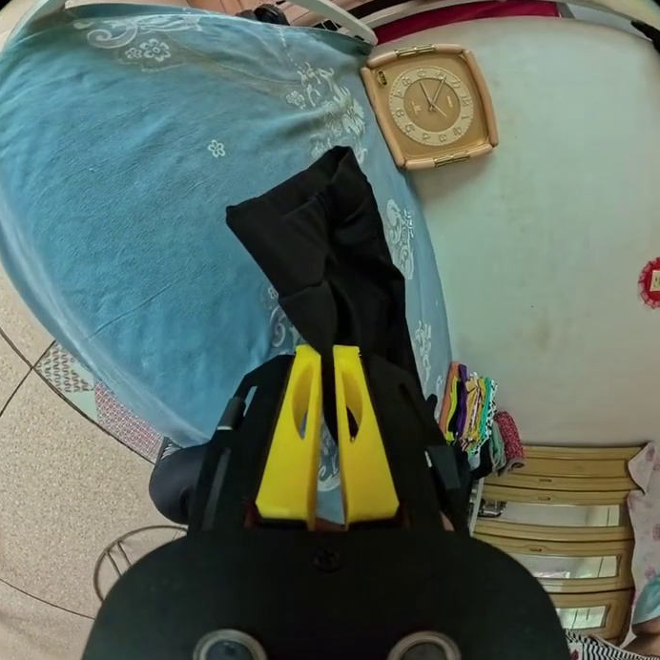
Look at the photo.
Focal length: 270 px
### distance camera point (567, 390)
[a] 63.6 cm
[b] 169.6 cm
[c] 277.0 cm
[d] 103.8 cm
b

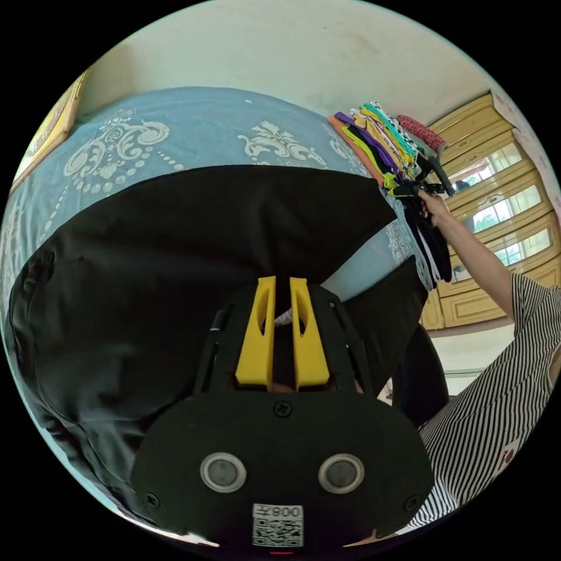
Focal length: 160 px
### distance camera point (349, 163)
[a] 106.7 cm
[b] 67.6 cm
b

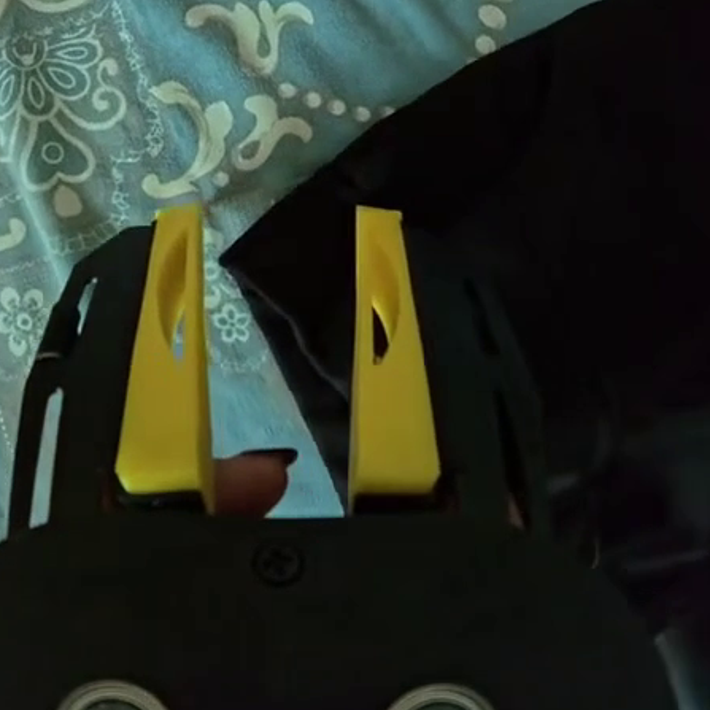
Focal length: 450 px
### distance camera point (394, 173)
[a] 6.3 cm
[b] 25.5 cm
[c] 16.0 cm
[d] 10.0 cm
b

